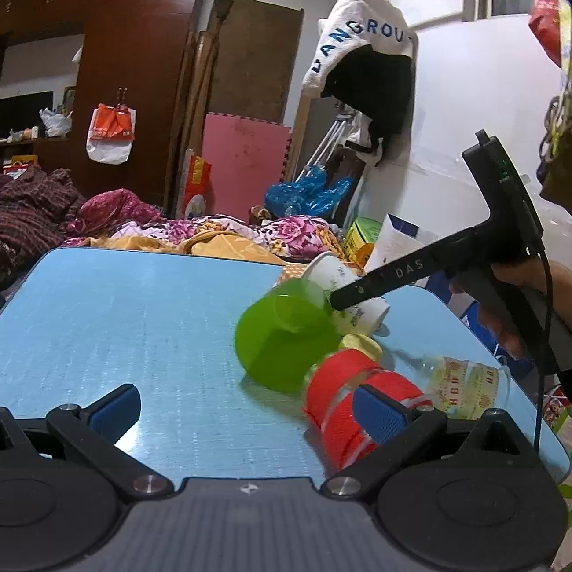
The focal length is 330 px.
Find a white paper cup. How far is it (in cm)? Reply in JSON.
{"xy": [325, 271], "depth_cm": 27.5}
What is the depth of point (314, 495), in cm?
5.6
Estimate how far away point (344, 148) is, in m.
1.487
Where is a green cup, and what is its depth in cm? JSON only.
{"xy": [286, 332], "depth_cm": 21.0}
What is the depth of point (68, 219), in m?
1.003
